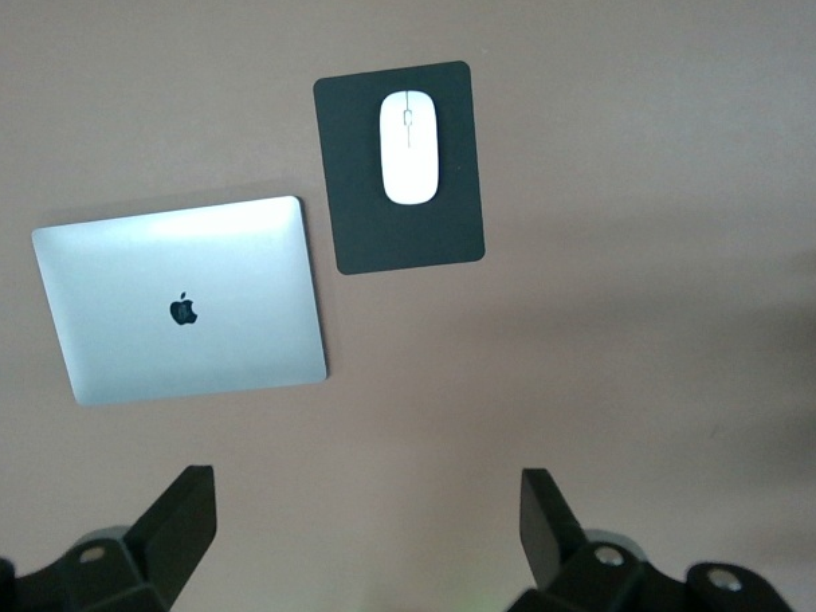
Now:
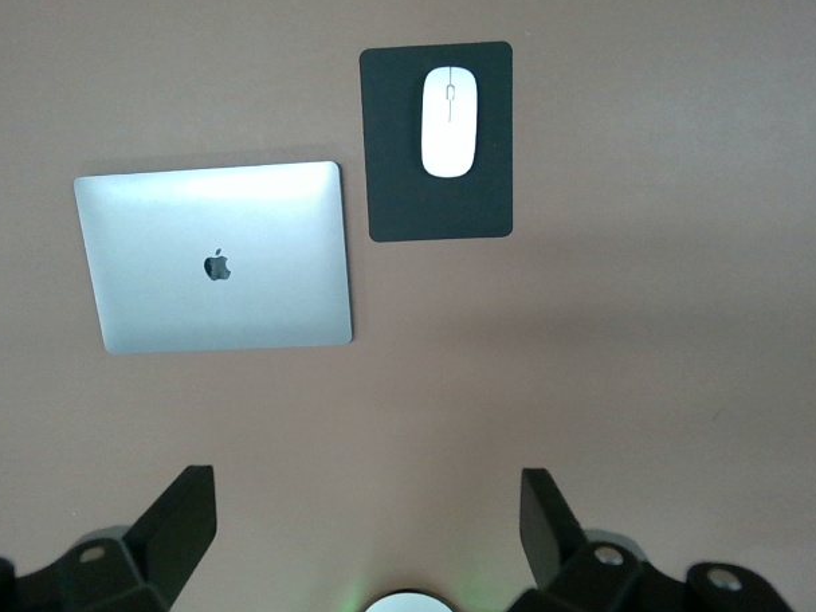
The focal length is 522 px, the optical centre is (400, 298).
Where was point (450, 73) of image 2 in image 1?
[406, 97]
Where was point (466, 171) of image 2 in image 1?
[431, 196]
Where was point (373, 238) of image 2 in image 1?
[341, 271]
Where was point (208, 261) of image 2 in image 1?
[174, 305]
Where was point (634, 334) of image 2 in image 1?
[620, 353]
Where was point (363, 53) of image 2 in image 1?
[316, 83]
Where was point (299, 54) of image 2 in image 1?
[251, 89]
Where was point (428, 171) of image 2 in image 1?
[392, 199]
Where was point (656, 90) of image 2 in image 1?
[624, 100]
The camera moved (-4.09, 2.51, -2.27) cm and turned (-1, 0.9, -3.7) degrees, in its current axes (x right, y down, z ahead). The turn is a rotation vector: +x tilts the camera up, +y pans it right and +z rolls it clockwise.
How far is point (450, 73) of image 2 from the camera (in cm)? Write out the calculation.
Same point in image 1: (406, 97)
Lens distortion: small
Corrected for the turn = (406, 97) rotated by (1, -0.9, 3.7) degrees = (411, 87)
Disparity in x = 411 - 450 = -39 px
Pixels from centre = 411 - 400 = 11 px
Depth = (focal length × move right - pixels from centre × move ahead) / disparity = (522 × (-4.09) - 11 × (-2.27)) / (-39) = (-2134.98 - (-24.97)) / (-39) = -2110.01 / (-39) = 54.1 cm
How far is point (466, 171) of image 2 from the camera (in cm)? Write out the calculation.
Same point in image 1: (431, 196)
Lens distortion: small
Corrected for the turn = (431, 196) rotated by (1, -0.9, 3.7) degrees = (430, 189)
Disparity in x = 430 - 466 = -36 px
Pixels from centre = 430 - 400 = 30 px
Depth = (focal length × move right - pixels from centre × move ahead) / disparity = (522 × (-4.09) - 30 × (-2.27)) / (-36) = (-2134.98 - (-68.1)) / (-36) = -2066.88 / (-36) = 57.4 cm
